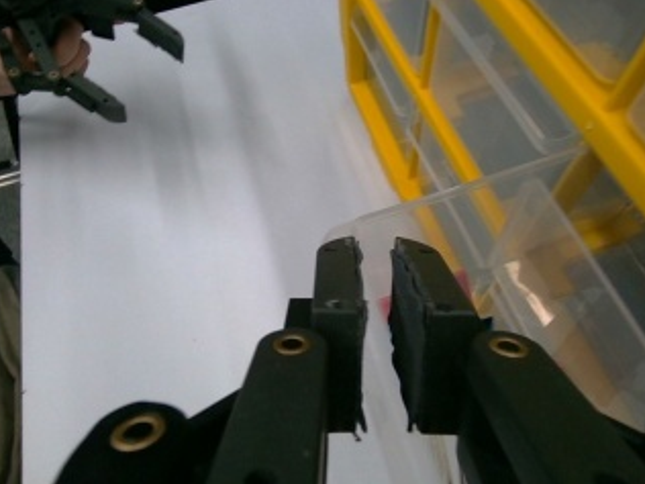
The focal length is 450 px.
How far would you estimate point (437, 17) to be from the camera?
23.2cm

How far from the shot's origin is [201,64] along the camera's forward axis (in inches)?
19.21

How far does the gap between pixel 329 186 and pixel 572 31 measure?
10.31 inches

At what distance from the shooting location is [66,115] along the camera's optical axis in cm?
46.4

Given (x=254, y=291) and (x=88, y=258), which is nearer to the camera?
(x=254, y=291)

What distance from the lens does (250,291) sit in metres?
0.35

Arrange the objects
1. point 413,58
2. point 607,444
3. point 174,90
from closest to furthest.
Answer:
1. point 607,444
2. point 413,58
3. point 174,90

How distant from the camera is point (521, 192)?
6.43 inches

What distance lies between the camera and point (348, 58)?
40.4cm

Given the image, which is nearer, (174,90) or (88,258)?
(88,258)

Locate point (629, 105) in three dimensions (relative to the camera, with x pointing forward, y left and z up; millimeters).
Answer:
(134, -95, 42)

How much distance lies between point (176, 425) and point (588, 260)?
13.5 cm

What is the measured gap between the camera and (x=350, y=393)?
7.8 centimetres

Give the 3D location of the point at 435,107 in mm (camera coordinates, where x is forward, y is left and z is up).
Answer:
(274, -70, 84)

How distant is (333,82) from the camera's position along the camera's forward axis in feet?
1.50

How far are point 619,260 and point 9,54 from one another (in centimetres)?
39.3
